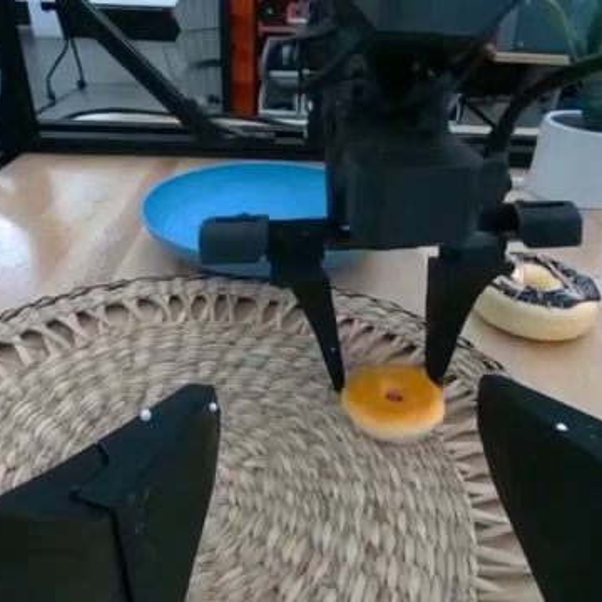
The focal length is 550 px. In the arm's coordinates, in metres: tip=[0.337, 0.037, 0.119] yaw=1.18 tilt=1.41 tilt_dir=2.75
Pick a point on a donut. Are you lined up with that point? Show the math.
Donut: pixel (539, 301)
Going straight down, the gripper lands: below the picture
Offset right in the picture ≈ 0.133 m
Offset up in the picture ≈ 0.204 m
Picture right, in the arm's axes = (cos(yaw), sin(yaw)) = (cos(1.18), sin(1.18)) = (0.381, 0.925)
Picture up, in the arm's axes = (-sin(yaw), cos(yaw)) = (-0.925, 0.381)
Move = offset right * picture right + offset up * picture up = 0.133 * (0.381, 0.925) + 0.204 * (-0.925, 0.381) = (-0.138, 0.201) m
Goal = tip + move = (0.337, 0.037) + (-0.138, 0.201) = (0.199, 0.238) m
Length of the move = sqrt((-0.138)^2 + 0.201^2) = 0.244 m
Lined up (within 0.02 m)? 0.244 >= 0.02, so no
